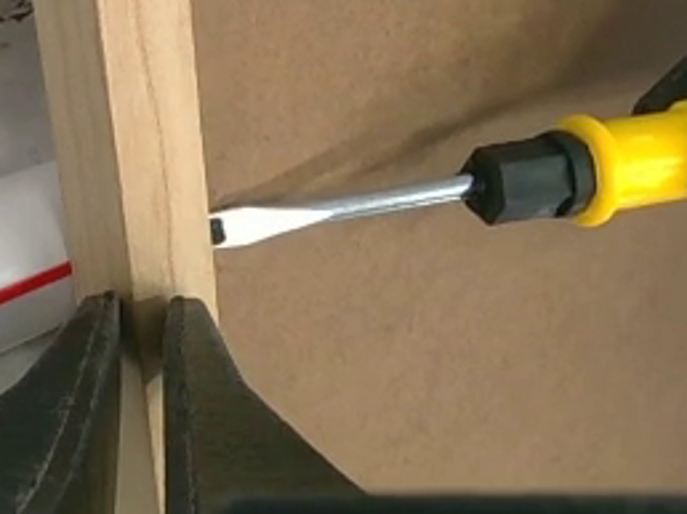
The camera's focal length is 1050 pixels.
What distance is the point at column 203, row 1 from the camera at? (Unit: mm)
148 mm.

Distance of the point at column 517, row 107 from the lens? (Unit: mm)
215 mm.

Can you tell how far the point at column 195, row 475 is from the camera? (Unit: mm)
85 mm.

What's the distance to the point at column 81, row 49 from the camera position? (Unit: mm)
131 mm.

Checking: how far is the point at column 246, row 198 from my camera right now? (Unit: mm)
165 mm.

